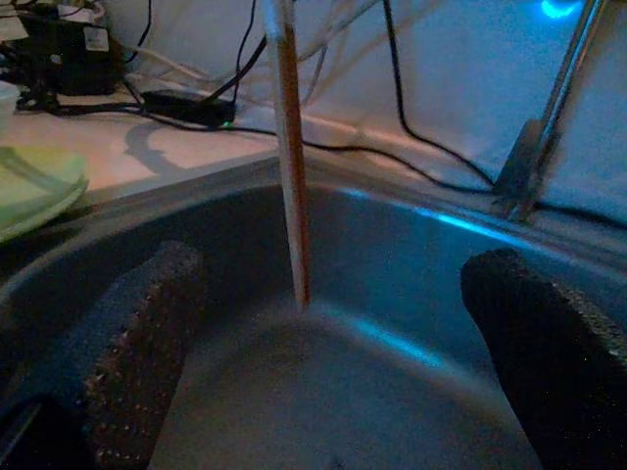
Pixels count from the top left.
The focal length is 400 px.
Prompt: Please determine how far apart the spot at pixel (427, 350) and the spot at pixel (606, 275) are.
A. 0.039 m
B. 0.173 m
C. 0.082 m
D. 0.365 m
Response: B

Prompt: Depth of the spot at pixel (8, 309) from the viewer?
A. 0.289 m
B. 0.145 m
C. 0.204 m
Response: C

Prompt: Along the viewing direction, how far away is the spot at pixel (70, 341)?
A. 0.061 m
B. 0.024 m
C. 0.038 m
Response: A

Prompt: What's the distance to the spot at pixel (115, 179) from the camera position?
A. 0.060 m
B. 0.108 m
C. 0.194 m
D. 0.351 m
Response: D

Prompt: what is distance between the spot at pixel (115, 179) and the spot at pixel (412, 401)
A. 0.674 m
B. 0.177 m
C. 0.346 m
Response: C

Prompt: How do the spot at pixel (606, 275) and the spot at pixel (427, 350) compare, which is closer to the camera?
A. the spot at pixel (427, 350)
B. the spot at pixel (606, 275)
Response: B

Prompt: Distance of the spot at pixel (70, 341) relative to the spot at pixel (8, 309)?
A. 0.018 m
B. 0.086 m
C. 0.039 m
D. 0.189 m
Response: D

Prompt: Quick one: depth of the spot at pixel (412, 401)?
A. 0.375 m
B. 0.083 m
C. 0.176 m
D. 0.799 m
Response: A

